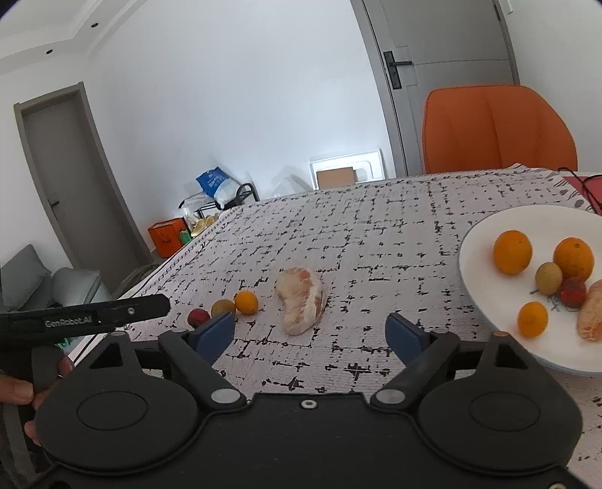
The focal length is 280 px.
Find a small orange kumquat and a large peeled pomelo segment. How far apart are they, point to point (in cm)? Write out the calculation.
Small orange kumquat: at (245, 302), depth ≈ 27.6 cm
Large peeled pomelo segment: at (301, 299), depth ≈ 25.5 cm
Offset in the image plane ≈ 5.7 cm
Depth offset = 27.6 - 25.5 = 2.1 cm
Distance = √(offset in the image plane² + depth offset²) = √(5.7² + 2.1²) = 6.1 cm
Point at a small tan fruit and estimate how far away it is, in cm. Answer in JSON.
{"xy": [548, 277], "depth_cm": 16.2}
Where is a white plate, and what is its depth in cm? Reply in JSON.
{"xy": [478, 301], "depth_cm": 15.9}
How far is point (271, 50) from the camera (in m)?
1.450
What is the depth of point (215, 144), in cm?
193.9
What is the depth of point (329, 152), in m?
1.735
